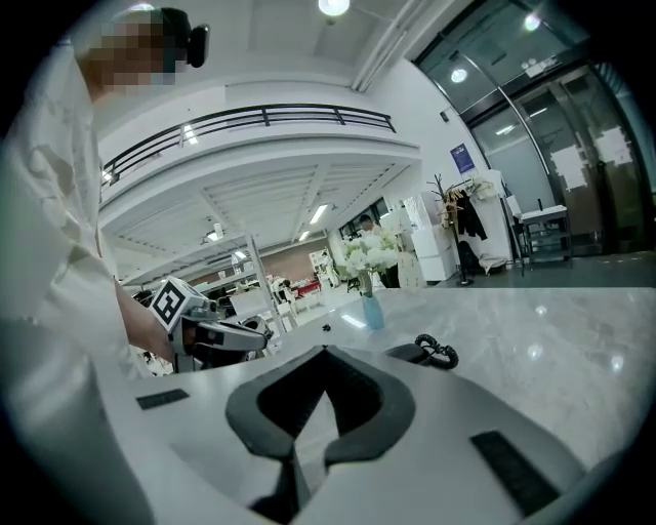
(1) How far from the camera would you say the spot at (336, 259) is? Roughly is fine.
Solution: 461 cm, roughly.
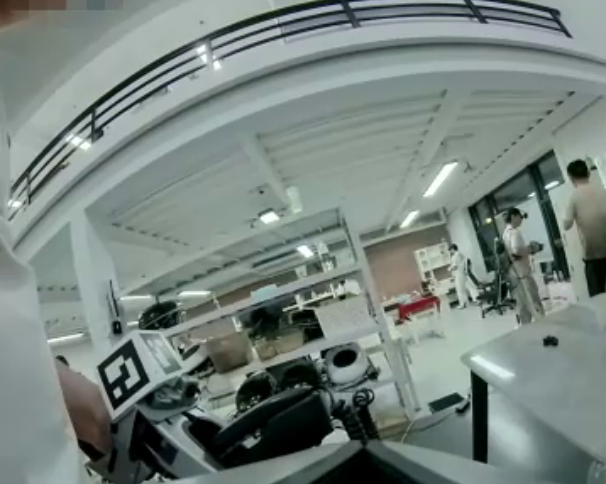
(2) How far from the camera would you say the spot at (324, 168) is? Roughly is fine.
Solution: 320 cm, roughly.
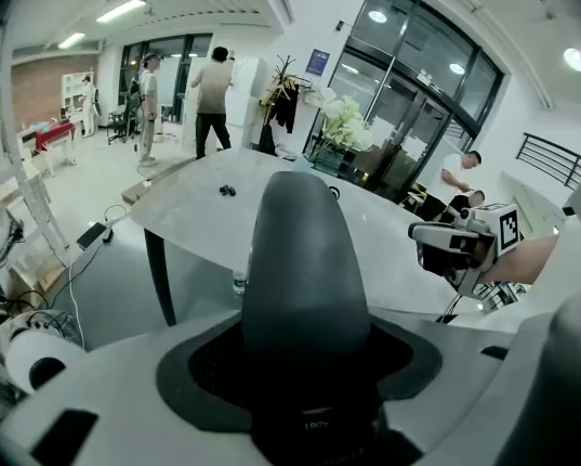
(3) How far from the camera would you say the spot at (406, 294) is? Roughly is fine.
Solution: 32 cm, roughly.
